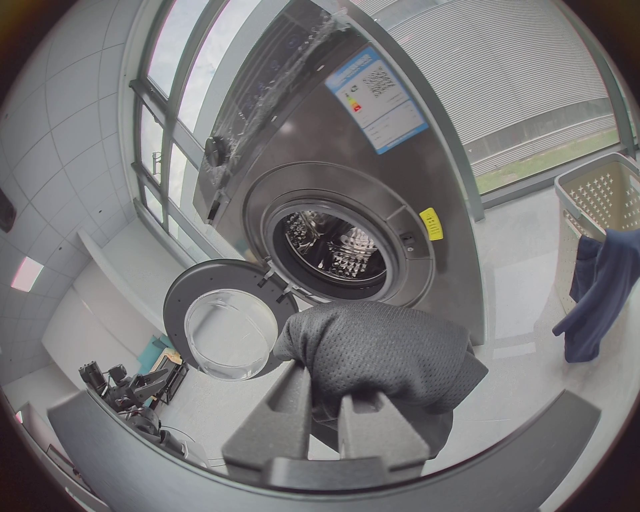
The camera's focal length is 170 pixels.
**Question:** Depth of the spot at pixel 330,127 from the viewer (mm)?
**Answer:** 184 mm.

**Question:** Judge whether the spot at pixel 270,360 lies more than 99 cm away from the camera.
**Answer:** Nope.

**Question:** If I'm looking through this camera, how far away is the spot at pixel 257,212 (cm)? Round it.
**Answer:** 37 cm.

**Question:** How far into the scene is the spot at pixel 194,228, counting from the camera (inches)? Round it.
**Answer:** 91 in.

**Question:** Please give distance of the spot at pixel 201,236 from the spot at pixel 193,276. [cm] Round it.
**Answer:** 251 cm.

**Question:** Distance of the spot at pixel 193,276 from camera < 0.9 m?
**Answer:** Yep.

